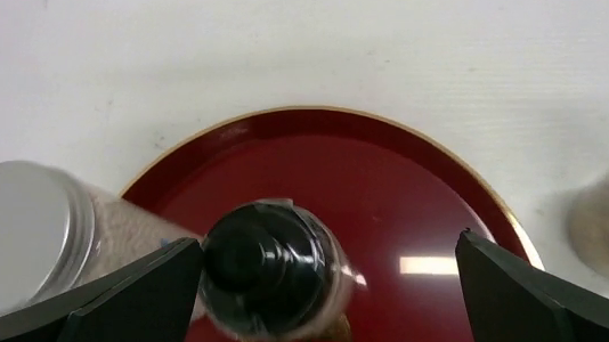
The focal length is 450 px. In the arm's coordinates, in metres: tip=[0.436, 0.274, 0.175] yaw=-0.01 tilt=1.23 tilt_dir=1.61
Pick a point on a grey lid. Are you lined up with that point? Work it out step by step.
Grey lid: at (35, 217)
Spot straight below the gripper: (367, 297)
Offset right in the image ~ -0.105 m
Offset up in the image ~ 0.013 m
Image right, in the arm's axes = (cos(yaw), sin(yaw)) = (cos(-0.01), sin(-0.01)) = (1.000, -0.010)
Image up, in the arm's axes = (-sin(yaw), cos(yaw)) = (0.010, 1.000)
Move = offset right * image right + offset up * image up = -0.105 * (1.000, -0.010) + 0.013 * (0.010, 1.000) = (-0.105, 0.014) m
New position = tip + move = (0.436, 0.274) + (-0.105, 0.014) = (0.331, 0.288) m
Length of the move = sqrt((-0.105)**2 + 0.014**2) = 0.106 m
Lined up (within 0.02 m)? 0.106 >= 0.02, so no
